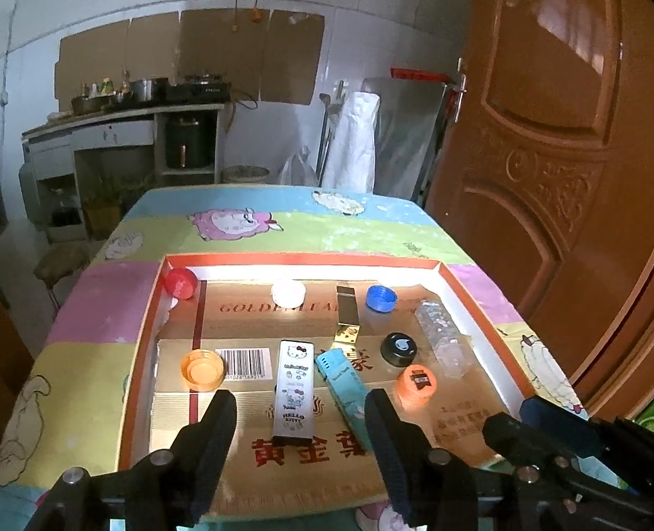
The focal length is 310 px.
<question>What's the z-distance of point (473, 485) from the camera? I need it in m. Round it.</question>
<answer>Roughly 0.06 m from the viewpoint.</answer>
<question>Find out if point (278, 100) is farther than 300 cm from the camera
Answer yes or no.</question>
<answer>no</answer>
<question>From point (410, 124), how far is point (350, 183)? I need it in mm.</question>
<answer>It's about 473 mm.</answer>
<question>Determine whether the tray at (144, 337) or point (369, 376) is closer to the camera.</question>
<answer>Should be the tray at (144, 337).</answer>
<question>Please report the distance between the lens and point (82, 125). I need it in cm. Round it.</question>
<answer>Approximately 114 cm.</answer>
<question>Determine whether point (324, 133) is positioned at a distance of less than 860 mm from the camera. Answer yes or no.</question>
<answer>no</answer>
